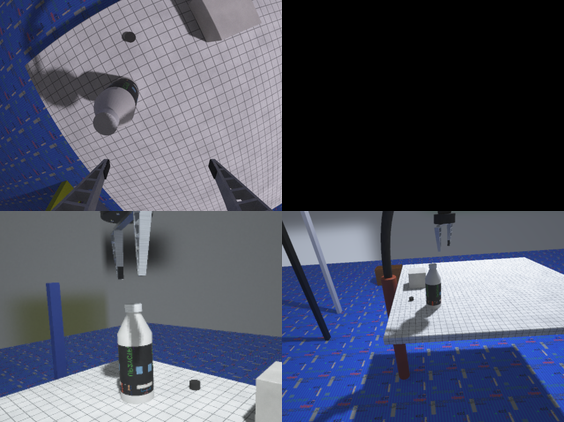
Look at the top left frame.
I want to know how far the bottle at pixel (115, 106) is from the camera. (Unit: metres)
Roughly 0.215 metres from the viewpoint.
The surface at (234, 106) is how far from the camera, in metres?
Somewhere near 0.355 metres.
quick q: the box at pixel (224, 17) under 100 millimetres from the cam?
No.
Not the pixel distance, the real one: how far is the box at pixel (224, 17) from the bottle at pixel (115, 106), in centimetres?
Just about 22.4 centimetres.
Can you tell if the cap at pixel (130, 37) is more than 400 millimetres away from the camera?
No.
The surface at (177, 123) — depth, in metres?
Maybe 0.374 metres.
